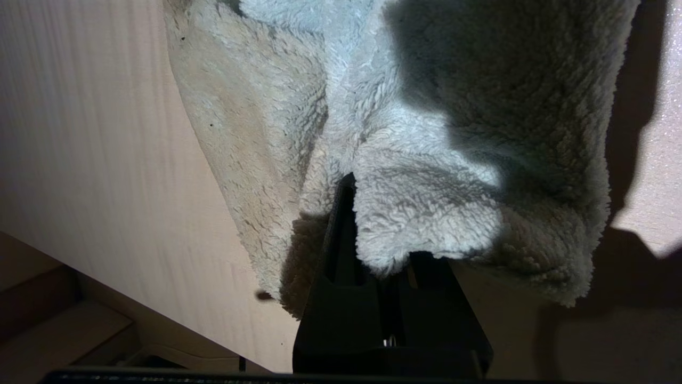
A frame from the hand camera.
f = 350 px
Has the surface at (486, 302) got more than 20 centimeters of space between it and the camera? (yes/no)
no
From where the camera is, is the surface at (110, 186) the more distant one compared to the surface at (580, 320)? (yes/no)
yes
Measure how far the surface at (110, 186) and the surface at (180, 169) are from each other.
about 6.8 centimeters
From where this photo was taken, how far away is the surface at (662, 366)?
about 12.4 centimeters
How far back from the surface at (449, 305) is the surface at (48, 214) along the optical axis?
about 18.5 centimeters
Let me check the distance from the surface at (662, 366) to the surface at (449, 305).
about 10.8 centimeters
